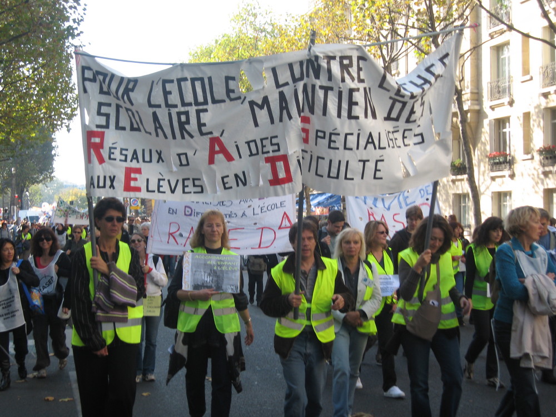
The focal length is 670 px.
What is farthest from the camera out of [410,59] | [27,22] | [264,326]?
[410,59]

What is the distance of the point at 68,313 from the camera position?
6.36 m

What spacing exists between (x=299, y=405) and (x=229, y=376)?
2.21 feet

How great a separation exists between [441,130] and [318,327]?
165 cm

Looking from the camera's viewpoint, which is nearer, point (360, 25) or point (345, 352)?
point (345, 352)

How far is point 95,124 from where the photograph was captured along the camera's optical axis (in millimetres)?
4484

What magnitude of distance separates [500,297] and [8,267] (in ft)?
17.3

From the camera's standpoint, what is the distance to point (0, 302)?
7.36m

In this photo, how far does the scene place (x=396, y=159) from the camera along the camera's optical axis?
461cm

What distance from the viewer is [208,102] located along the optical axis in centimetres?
454

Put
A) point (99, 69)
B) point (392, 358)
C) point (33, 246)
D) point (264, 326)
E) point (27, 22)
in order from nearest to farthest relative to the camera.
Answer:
point (99, 69)
point (392, 358)
point (33, 246)
point (264, 326)
point (27, 22)

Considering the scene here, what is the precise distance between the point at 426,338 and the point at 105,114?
2.76 meters

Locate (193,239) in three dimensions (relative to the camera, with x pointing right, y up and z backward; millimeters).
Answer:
(-661, -245, -5250)

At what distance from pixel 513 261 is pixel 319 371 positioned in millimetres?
1610

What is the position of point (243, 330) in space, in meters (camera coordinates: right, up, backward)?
(-0.52, -1.85, -10.23)

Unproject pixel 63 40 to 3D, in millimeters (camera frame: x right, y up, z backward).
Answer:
(-6043, 4742, -19000)

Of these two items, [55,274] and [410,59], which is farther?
[410,59]

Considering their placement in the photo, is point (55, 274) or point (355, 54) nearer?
point (355, 54)

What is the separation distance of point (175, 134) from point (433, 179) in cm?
178

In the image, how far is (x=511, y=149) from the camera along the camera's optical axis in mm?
28516

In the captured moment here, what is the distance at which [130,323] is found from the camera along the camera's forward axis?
439 cm

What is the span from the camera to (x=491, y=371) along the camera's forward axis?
7145 mm

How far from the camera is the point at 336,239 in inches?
226
